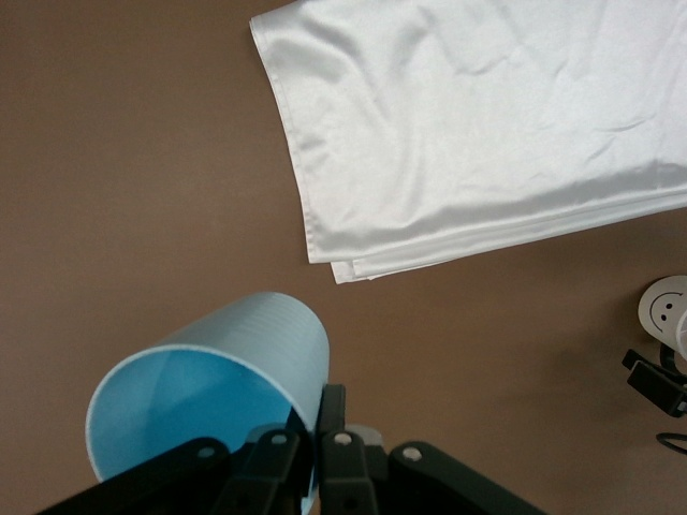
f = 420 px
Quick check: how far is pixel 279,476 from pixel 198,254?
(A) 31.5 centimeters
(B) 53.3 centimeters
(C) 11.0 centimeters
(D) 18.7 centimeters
(B)
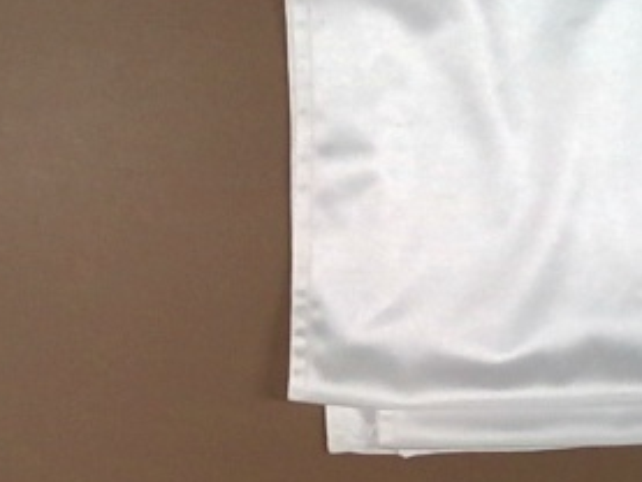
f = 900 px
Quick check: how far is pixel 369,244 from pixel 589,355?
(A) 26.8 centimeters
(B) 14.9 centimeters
(B)
